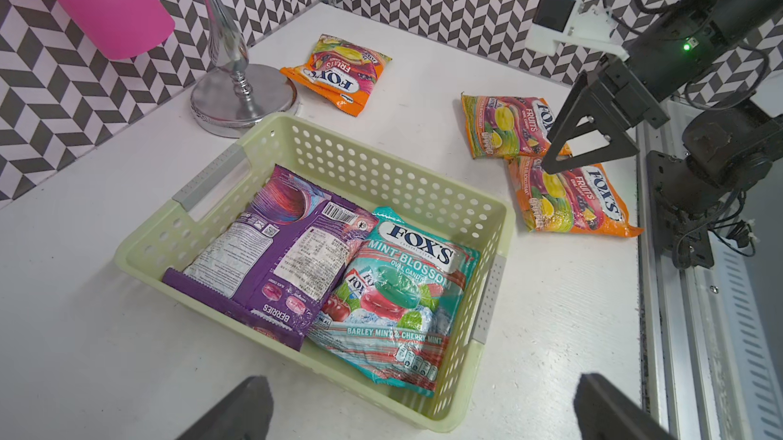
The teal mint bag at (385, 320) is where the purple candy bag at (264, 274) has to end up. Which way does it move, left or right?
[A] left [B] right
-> [B]
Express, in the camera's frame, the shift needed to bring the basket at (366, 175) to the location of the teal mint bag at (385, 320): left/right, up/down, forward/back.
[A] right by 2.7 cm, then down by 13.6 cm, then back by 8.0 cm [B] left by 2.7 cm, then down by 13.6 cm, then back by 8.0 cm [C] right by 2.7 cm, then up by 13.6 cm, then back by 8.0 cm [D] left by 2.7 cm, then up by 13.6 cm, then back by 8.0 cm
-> [A]
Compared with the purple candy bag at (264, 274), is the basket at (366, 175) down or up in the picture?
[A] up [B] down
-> [A]
